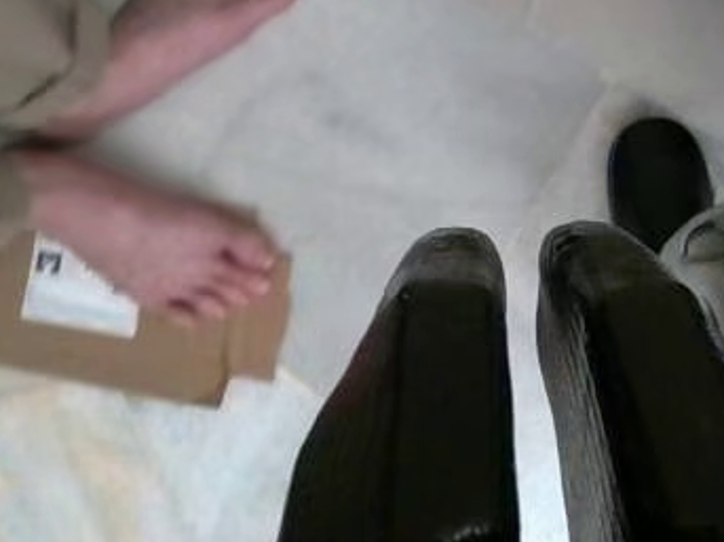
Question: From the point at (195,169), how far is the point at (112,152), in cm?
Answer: roughly 7cm

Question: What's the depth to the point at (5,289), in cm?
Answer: I'd estimate 73cm.

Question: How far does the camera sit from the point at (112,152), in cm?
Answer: The point at (112,152) sits about 69cm away.

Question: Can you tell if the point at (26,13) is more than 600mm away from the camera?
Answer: No.

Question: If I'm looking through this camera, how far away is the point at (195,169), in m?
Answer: Roughly 0.68m from the viewpoint.

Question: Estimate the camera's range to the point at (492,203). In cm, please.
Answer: It's roughly 63cm from the lens.

